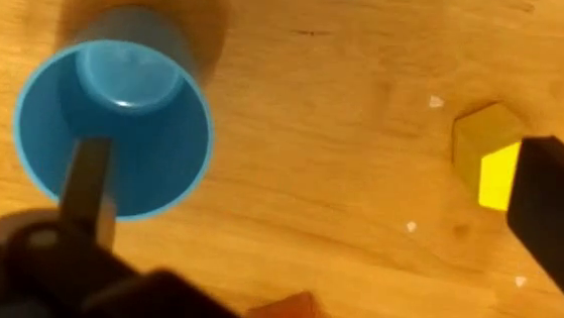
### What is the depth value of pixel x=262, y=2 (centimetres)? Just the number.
35.0

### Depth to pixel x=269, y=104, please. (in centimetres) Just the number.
37.2

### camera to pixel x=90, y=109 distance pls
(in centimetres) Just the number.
35.6

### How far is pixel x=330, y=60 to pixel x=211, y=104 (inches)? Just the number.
2.5

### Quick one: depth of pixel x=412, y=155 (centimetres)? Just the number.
39.3

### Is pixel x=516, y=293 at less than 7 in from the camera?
Nope.

